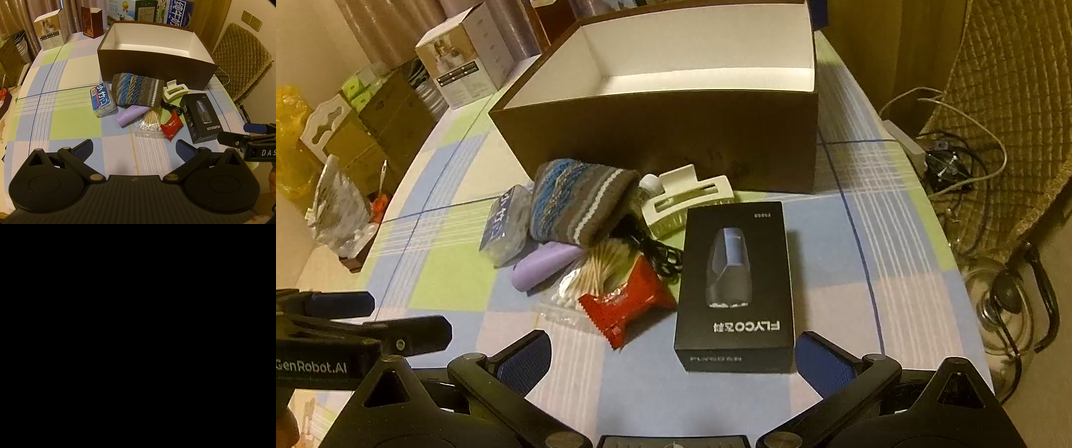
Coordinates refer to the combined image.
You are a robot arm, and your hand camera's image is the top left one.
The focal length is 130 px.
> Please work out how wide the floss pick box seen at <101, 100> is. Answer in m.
Approx. 0.055 m.
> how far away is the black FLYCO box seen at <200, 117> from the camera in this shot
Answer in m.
Approx. 0.283 m.
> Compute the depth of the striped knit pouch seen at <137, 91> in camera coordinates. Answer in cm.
Approx. 31.4 cm.
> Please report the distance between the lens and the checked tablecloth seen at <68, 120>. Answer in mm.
Approx. 313 mm.
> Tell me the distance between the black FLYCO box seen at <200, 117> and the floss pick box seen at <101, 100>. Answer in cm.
Approx. 24.6 cm.
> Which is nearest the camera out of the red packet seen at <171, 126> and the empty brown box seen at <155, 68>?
The red packet.
